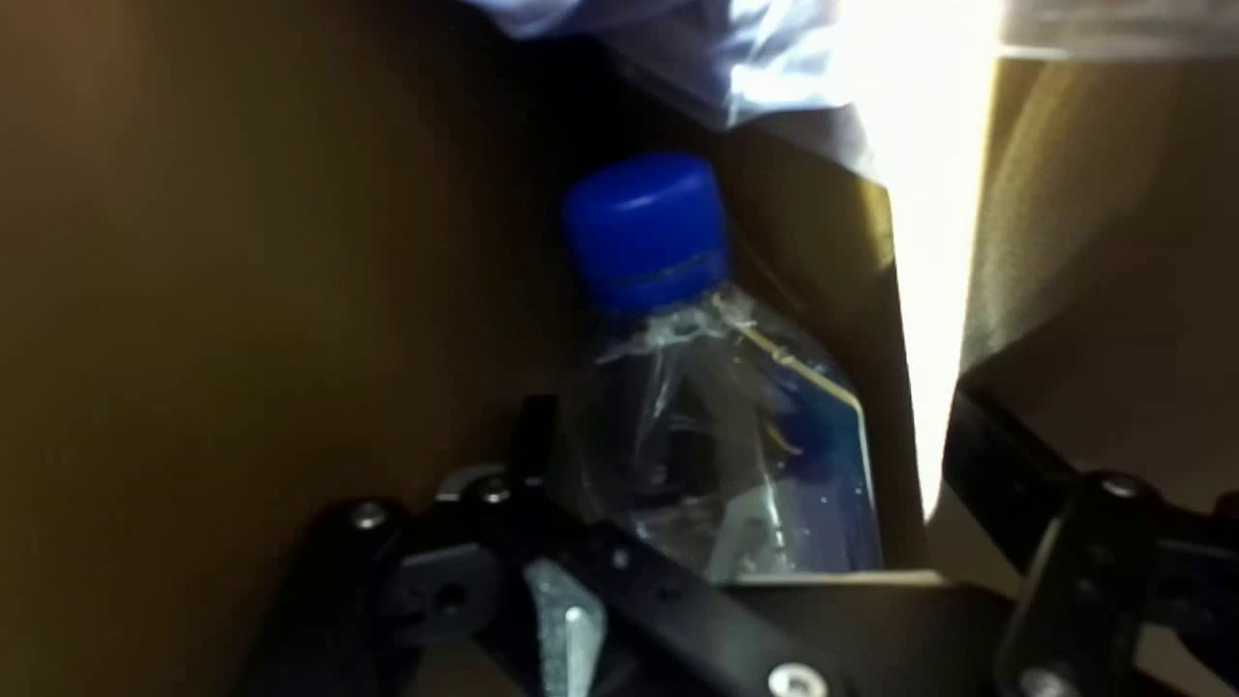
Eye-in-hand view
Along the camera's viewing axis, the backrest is 3.9 inches out.
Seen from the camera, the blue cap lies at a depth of 5.3 inches.
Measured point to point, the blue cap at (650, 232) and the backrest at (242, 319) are 2.8 inches apart.
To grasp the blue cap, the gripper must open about 1.2 inches.
